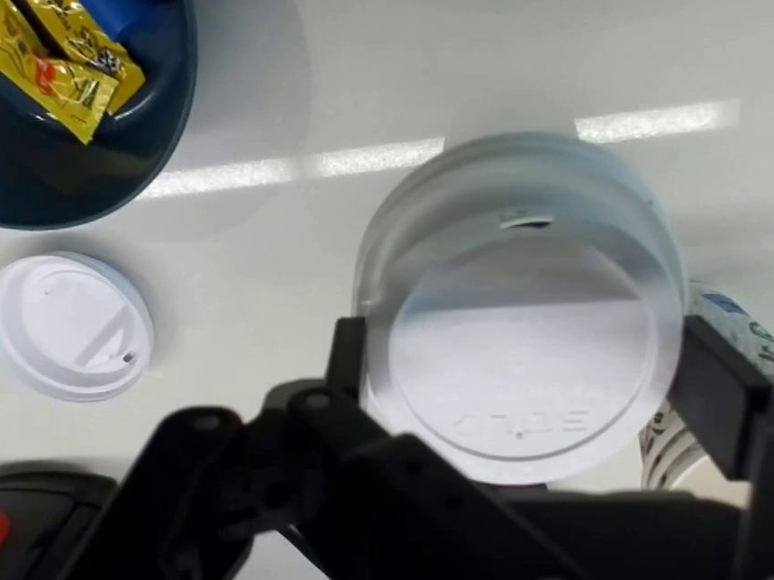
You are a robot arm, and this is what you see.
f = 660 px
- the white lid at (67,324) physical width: 9.3 cm
